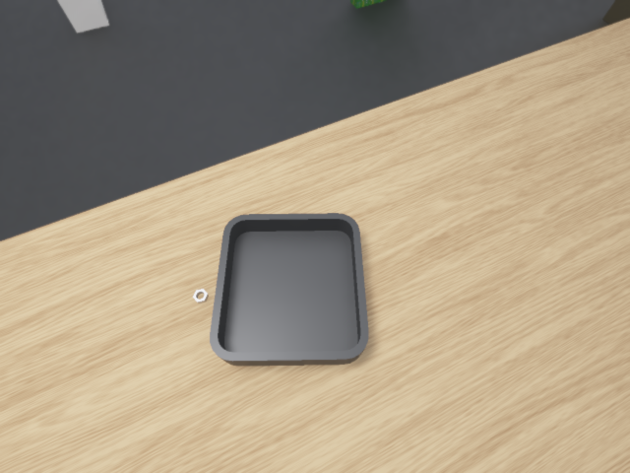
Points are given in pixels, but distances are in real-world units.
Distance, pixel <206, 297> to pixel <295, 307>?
72 mm.
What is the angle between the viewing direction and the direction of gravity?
29 degrees.
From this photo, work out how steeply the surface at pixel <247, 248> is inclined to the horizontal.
0 degrees.
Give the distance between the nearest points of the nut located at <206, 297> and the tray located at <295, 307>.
12 mm.
